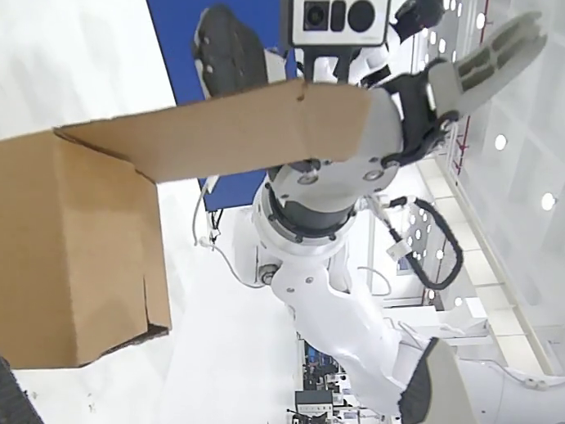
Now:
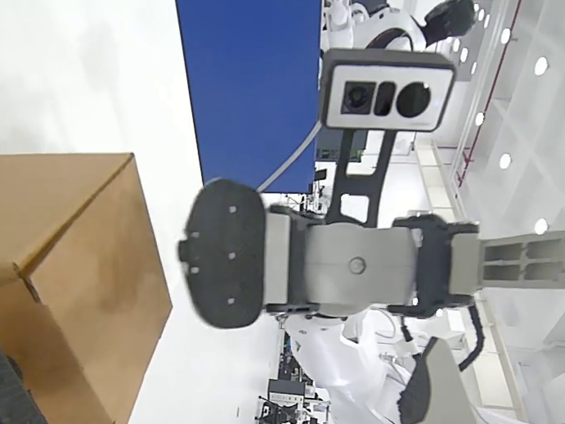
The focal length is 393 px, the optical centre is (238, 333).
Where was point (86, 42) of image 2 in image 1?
[83, 70]
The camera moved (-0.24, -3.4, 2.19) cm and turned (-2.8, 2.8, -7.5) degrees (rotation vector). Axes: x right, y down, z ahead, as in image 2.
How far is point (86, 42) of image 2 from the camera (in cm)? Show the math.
In image 1: (83, 70)
Lens distortion: too large to triangulate
Depth ≈ 24.0 cm
